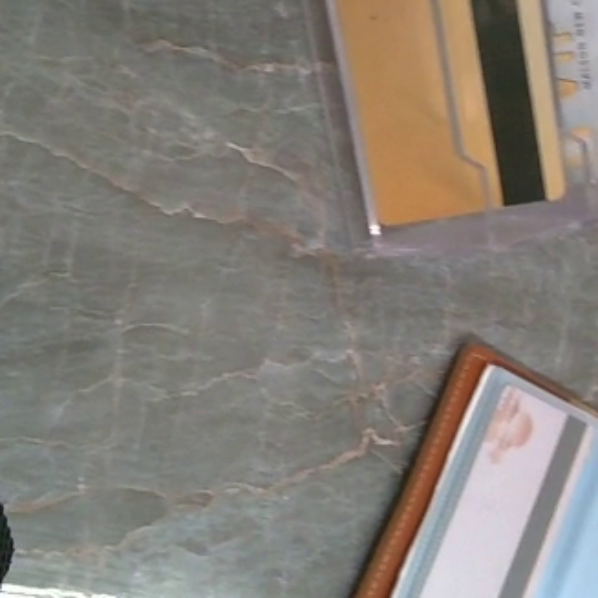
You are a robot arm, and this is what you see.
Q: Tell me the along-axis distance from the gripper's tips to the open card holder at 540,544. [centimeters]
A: I'd say 12.2 centimeters.
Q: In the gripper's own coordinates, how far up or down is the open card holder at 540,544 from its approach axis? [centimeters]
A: It's 14.0 centimeters down.
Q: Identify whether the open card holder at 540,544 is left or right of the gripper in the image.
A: For the open card holder at 540,544, it's right.
